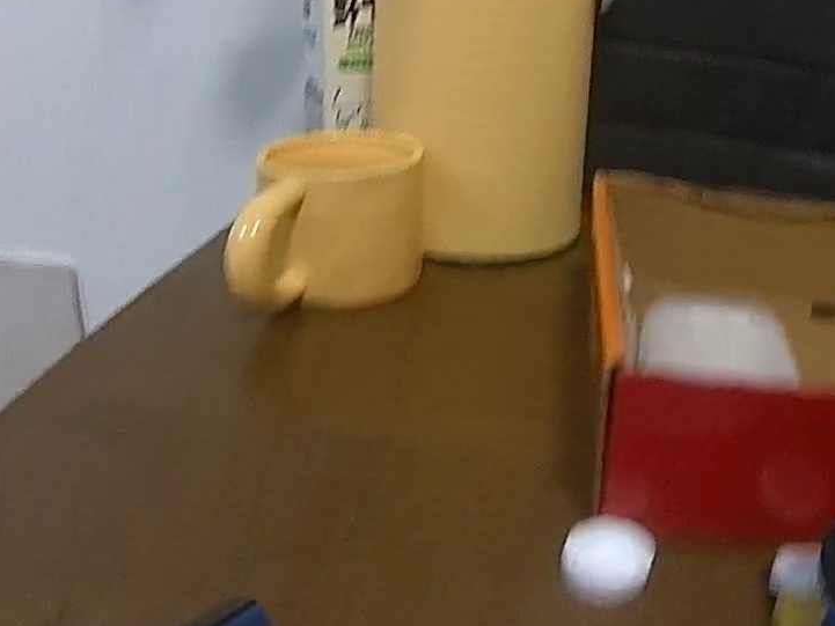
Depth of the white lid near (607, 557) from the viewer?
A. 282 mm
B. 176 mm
A. 282 mm
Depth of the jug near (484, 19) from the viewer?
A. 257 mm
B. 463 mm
B. 463 mm
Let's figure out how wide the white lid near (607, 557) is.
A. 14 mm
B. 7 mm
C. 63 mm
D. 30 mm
D. 30 mm
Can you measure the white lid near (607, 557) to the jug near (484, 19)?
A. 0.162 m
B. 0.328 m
B. 0.328 m
